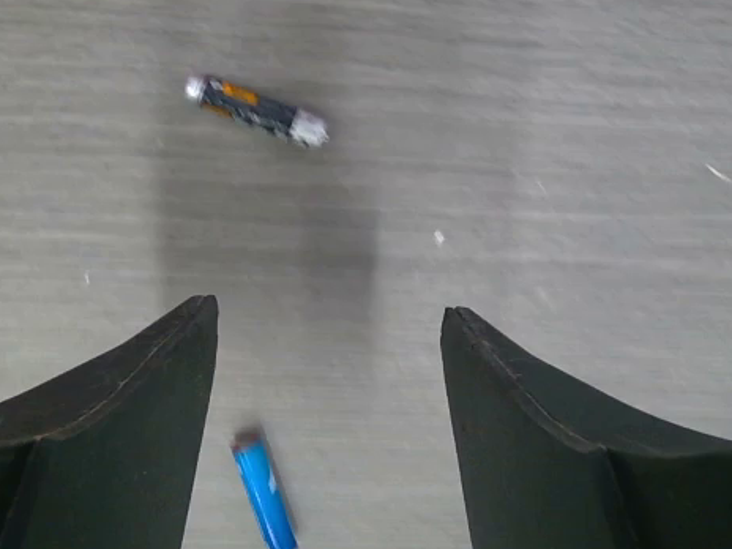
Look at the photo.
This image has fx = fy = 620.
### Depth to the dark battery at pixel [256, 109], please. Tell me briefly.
Maybe 7.0 in.

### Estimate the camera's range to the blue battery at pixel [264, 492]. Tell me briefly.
Roughly 8.0 in from the viewpoint.

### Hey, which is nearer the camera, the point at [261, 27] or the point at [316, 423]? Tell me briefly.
The nearer one is the point at [261, 27].

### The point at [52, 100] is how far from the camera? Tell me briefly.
Around 7.0 in.

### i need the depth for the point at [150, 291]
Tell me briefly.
The point at [150, 291] sits about 7.6 in away.

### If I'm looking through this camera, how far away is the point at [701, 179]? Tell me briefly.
Close to 8.2 in.

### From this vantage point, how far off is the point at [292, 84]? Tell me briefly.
7.3 in, roughly.

